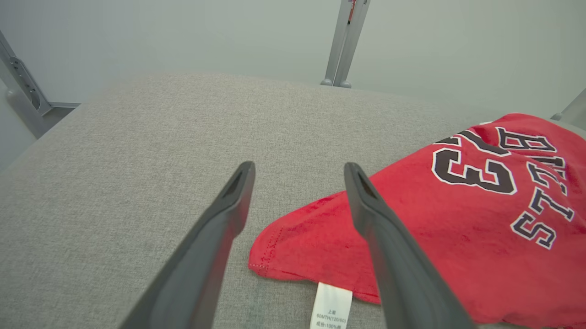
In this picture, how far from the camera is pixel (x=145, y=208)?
~205mm.

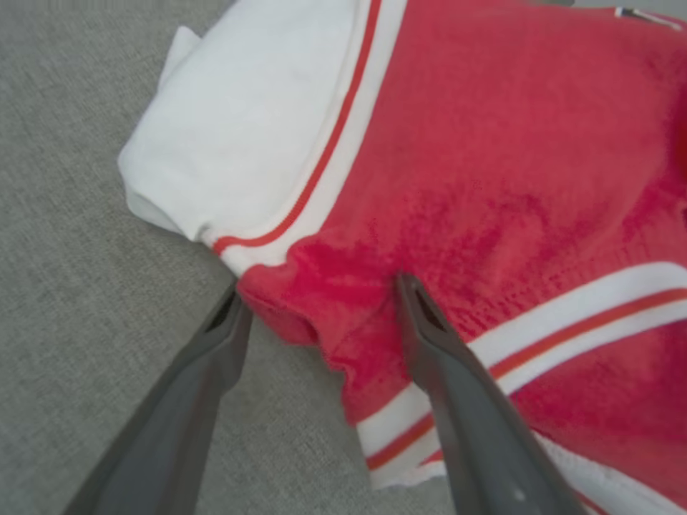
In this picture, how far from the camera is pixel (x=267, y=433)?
~123mm.

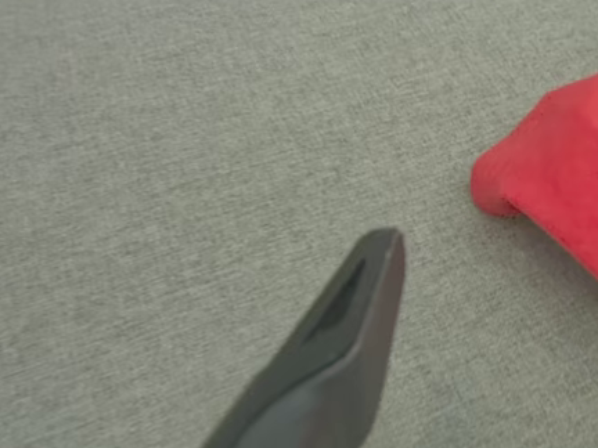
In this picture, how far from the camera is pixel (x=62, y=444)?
~184mm.

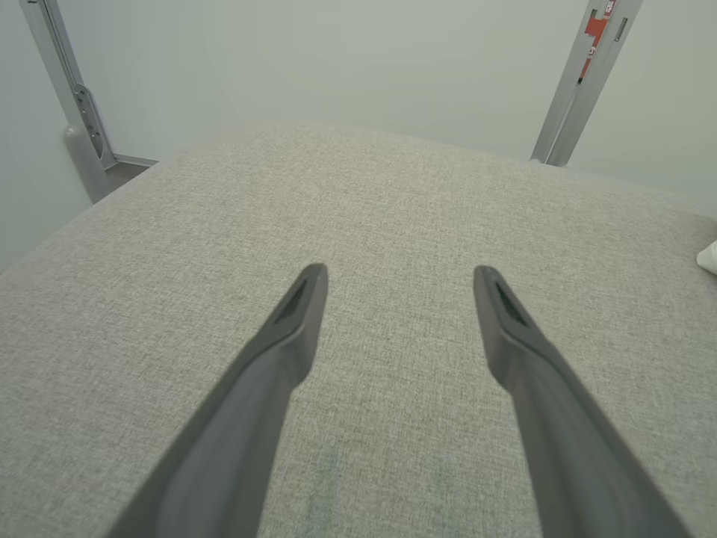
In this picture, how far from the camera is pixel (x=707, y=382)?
~188mm.

